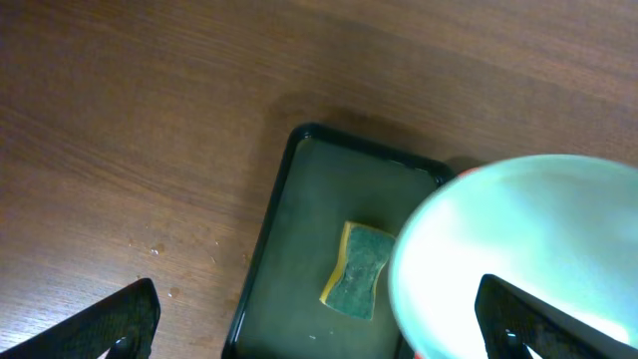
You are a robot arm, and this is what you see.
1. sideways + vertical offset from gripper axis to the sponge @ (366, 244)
right 5.0 centimetres / down 14.1 centimetres
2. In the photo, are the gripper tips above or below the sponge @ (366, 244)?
below
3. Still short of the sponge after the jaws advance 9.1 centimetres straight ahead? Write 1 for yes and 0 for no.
1
